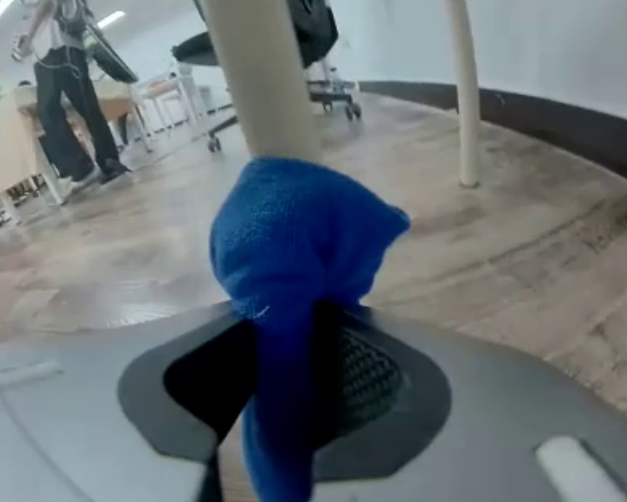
Taking depth into account, pixel (406, 103) and pixel (374, 32) are 44.7 cm apart.
Checking the blue cloth seen at (292, 263) against pixel (485, 157), the farther from the camera turns out to be pixel (485, 157).
For pixel (133, 34) versus pixel (406, 103), closer to the camera is pixel (406, 103).
